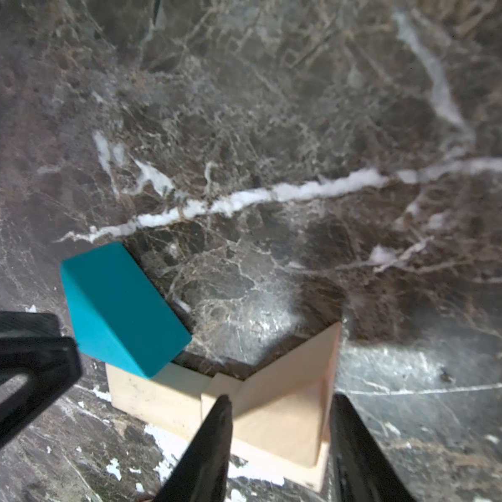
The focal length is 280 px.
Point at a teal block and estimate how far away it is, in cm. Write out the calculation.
Pixel: (130, 331)
Edges: (71, 258), (157, 371)
Apparent size = sqrt((157 - 71)^2 + (371 - 258)^2) = 142 px
True size ≈ 5.7 cm
Depth = focal length * true size / apparent size = 280 * 5.7 / 142 = 11.2 cm
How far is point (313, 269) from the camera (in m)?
0.109
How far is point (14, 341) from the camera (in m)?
0.080
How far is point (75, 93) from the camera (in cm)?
12.4
